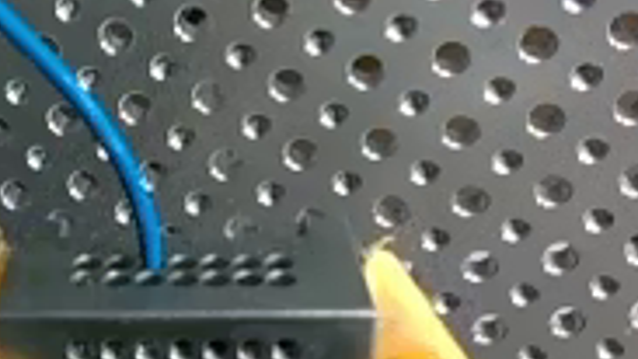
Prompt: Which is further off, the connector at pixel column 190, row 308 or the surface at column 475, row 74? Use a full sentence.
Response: Of the two, the connector at pixel column 190, row 308 and the surface at column 475, row 74, the farther is the surface at column 475, row 74.

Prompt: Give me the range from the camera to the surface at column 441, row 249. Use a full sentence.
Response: The range from the camera to the surface at column 441, row 249 is 28.7 cm.

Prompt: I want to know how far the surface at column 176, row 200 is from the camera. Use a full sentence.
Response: The surface at column 176, row 200 has a depth from the camera of 28.2 cm.

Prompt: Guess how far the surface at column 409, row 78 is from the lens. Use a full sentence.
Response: From where the picture was taken, the surface at column 409, row 78 is about 26.5 cm away.

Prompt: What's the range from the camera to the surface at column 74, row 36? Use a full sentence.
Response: The estimated depth of the surface at column 74, row 36 from the camera is 26.1 cm.

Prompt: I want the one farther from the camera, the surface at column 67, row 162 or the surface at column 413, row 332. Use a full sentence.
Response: Of the surface at column 67, row 162 and the surface at column 413, row 332, the one farther from the camera is the surface at column 67, row 162.

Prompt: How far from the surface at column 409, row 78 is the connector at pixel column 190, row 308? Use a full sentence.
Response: As the crow flies, the connector at pixel column 190, row 308 to the surface at column 409, row 78 is 16.2 cm.

